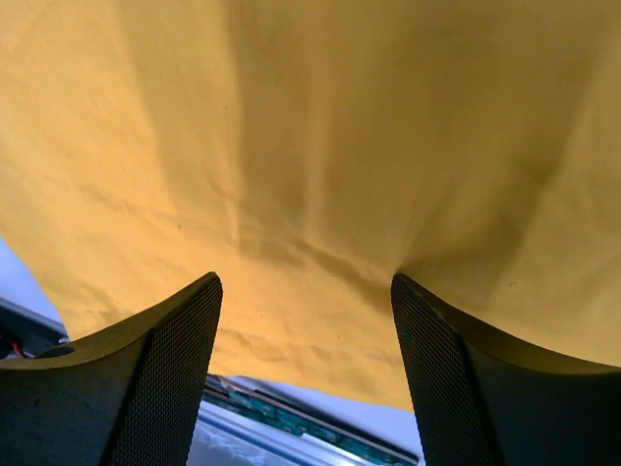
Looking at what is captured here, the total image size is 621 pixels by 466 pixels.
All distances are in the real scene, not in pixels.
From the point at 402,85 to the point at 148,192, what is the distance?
0.124 m

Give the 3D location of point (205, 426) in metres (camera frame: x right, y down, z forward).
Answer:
(-0.096, 0.178, 0.353)

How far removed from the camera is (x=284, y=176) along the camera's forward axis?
136 millimetres

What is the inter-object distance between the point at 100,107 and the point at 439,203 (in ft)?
0.439

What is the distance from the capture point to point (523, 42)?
85 millimetres

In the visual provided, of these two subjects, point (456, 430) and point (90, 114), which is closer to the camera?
point (456, 430)

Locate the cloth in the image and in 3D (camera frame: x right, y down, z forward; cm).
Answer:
[320, 144], at (0.3, -2.8, 12.2)

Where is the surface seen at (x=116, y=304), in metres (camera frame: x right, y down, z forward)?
(-0.135, 0.050, 0.267)

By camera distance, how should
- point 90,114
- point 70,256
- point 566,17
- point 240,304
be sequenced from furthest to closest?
point 70,256
point 240,304
point 90,114
point 566,17

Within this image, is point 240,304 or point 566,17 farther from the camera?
point 240,304

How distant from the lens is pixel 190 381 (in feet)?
0.359

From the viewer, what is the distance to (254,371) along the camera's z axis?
0.810 feet

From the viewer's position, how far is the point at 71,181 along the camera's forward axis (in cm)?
19.4

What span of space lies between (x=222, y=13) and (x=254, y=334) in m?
0.165

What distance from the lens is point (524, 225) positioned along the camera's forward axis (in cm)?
11.0

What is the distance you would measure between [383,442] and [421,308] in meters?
0.182

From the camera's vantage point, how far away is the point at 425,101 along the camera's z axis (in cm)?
10.1

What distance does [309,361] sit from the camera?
0.213 metres
